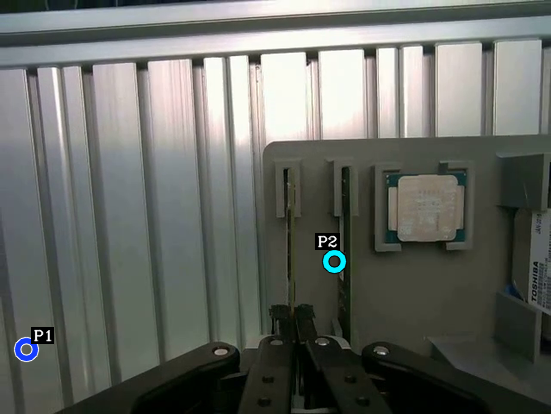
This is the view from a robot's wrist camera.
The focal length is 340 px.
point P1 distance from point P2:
24.7 cm.
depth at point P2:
23.5 cm.
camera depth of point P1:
26.1 cm.
